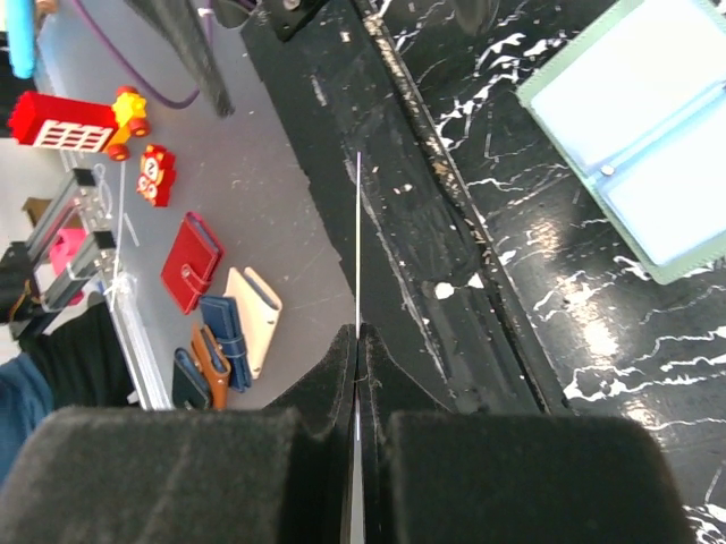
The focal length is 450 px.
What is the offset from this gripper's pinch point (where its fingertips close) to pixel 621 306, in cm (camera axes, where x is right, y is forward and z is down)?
(17.0, 13.9, 0.0)

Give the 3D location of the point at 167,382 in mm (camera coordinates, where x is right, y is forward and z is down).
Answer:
(-277, 624, 150)

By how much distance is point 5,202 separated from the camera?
2039 millimetres

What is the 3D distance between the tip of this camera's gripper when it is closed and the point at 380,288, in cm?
24.7

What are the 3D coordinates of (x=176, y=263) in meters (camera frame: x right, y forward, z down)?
(-0.234, 0.554, -0.016)

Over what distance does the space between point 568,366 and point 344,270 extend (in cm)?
20.6

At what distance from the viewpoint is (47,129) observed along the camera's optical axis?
52.2 cm

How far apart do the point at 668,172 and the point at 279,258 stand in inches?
13.42

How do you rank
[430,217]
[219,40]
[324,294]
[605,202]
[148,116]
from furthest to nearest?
1. [148,116]
2. [219,40]
3. [324,294]
4. [430,217]
5. [605,202]

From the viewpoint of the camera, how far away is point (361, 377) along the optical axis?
0.097m

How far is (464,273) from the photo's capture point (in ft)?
1.151

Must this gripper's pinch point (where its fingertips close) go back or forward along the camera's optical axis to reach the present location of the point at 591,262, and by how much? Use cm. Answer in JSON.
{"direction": "forward", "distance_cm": 14.6}

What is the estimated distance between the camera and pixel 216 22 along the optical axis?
48.4cm

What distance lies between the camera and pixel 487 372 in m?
0.350

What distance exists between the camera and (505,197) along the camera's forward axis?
0.324 meters

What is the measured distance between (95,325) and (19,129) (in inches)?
19.63

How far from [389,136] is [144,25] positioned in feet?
1.347

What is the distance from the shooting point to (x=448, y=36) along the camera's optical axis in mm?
334

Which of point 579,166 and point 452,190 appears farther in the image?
point 452,190

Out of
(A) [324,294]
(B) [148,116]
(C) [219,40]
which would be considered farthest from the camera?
(B) [148,116]

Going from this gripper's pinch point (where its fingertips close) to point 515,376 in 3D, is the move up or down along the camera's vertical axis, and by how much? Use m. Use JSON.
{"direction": "down", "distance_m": 0.057}

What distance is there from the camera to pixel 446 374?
14.51 inches

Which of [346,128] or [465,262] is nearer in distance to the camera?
[465,262]

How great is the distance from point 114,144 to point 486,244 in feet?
1.720

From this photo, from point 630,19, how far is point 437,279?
0.693 feet

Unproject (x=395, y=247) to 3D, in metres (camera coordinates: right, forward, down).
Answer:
(0.027, 0.386, -0.025)

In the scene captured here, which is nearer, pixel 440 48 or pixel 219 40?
pixel 440 48
